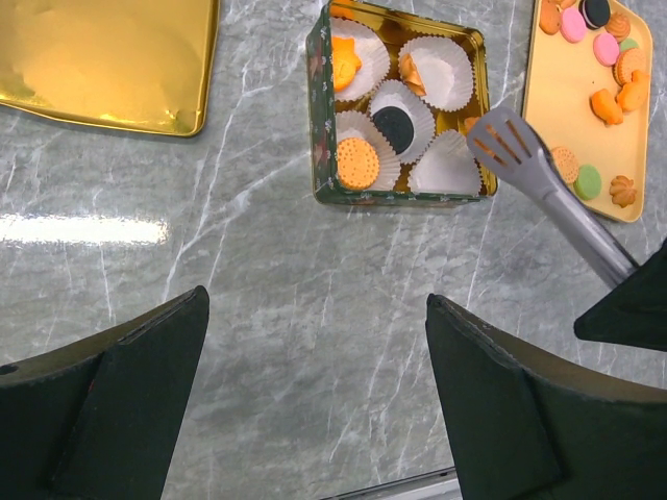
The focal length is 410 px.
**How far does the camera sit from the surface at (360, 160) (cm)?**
37.6 centimetres

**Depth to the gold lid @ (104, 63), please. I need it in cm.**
31.6 centimetres

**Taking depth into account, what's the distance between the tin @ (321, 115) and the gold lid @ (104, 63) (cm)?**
17.5 centimetres

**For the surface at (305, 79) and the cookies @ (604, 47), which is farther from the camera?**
the cookies @ (604, 47)

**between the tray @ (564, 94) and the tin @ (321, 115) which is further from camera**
the tray

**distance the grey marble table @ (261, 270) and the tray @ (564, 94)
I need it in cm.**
45.0 centimetres

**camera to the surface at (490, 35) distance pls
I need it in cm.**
47.9 centimetres

